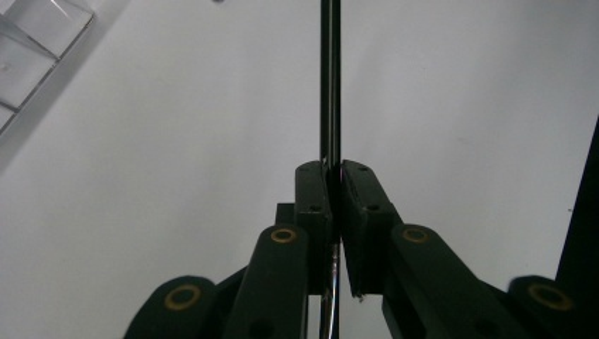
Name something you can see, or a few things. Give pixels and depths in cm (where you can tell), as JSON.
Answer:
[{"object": "thin black stick", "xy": [329, 85], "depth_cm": 9.0}, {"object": "clear box", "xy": [33, 54]}]

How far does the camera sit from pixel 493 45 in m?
0.21

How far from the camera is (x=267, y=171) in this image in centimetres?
18.6

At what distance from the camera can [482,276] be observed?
170 mm

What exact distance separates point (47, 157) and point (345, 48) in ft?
0.66

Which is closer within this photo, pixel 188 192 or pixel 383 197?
pixel 383 197

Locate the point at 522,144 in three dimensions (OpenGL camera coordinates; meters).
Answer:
(0.138, 0.015, -0.189)

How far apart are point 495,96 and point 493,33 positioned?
48 millimetres

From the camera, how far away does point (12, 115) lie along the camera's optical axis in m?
0.19

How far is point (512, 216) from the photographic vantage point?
0.18m

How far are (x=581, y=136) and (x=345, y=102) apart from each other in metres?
0.15

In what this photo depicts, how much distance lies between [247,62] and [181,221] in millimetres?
110

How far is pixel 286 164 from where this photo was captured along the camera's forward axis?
0.613 feet

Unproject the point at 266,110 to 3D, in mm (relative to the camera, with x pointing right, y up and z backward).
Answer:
(-21, 37, -196)

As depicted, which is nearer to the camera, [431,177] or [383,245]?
[383,245]

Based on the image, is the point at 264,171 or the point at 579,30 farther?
the point at 579,30

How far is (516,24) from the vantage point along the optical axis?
21.0 cm

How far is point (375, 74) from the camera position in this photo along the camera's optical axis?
0.20m
